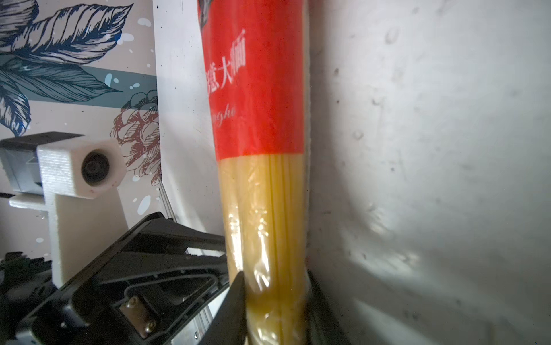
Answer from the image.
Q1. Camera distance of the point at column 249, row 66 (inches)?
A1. 2.6 in

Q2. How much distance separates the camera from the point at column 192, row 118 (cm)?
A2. 24.5 cm

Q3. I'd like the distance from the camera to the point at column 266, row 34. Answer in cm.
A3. 6.3 cm

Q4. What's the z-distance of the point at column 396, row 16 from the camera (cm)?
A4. 5.4 cm

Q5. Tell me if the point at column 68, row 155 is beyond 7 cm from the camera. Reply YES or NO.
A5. YES

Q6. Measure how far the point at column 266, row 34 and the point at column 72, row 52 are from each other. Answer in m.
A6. 0.613 m

